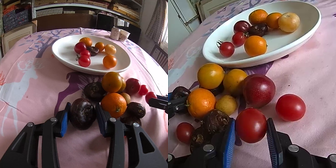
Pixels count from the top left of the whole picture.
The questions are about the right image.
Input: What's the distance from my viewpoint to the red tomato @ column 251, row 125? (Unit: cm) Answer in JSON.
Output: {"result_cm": 10.8}
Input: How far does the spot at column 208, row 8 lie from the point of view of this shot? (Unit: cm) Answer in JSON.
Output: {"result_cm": 130.3}
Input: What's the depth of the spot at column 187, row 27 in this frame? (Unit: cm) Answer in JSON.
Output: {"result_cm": 134.3}
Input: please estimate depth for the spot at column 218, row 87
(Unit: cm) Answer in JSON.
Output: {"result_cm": 20.4}
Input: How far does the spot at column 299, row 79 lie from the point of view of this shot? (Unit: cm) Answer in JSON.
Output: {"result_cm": 17.6}
